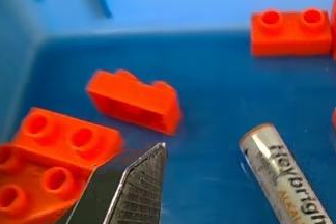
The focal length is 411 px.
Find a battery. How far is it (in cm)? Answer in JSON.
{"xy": [294, 212], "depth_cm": 12.9}
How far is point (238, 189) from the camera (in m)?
0.14
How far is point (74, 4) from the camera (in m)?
0.16
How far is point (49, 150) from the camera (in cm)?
13.6
